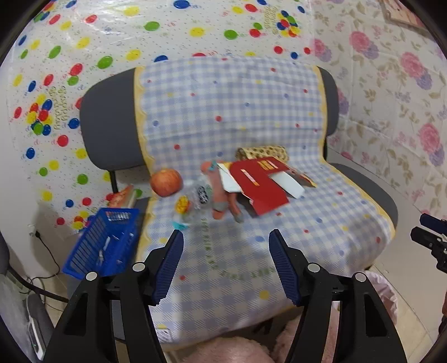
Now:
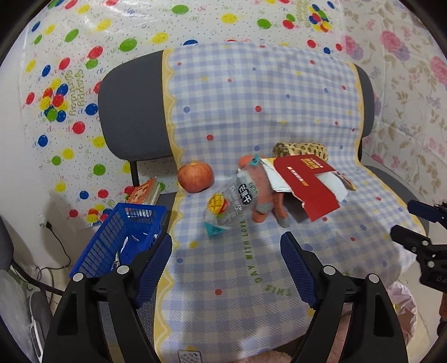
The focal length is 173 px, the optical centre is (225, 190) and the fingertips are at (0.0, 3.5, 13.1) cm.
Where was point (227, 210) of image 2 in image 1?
[190, 210]
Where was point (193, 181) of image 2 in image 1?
[163, 186]
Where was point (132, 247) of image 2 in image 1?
[113, 245]
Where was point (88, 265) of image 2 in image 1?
[78, 261]
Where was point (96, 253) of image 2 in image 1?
[83, 250]
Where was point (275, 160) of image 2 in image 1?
[232, 165]
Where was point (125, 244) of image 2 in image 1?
[107, 243]
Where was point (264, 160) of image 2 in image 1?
[221, 165]
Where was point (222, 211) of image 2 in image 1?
[186, 211]
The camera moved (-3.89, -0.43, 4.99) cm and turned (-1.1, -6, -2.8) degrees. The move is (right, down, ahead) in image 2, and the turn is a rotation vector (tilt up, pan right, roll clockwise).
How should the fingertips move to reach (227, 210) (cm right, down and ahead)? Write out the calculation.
In image 1: (190, 210)
Lens distortion: too large to triangulate
Depth by eye ≈ 28.4 cm
Right of the camera ≈ 0.5 cm
Down from the camera ≈ 3.3 cm
From the fingertips = (right, down, depth) - fingertips = (0.5, 3.3, 28.4) - (0.0, 3.5, 13.1) = (0.5, -0.2, 15.3) cm
Between the fingers? no
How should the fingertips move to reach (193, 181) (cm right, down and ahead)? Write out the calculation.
In image 1: (163, 186)
Lens distortion: too large to triangulate
Depth by eye ≈ 36.9 cm
Right of the camera = (x - centre x) · depth / focal length = (193 - 225) · 36.9 / 173 = -6.8 cm
Down from the camera = (y - centre y) · depth / focal length = (181 - 190) · 36.9 / 173 = -1.9 cm
From the fingertips = (right, down, depth) - fingertips = (-6.8, -1.9, 36.9) - (0.0, 3.5, 13.1) = (-6.8, -5.4, 23.8) cm
Between the fingers? no
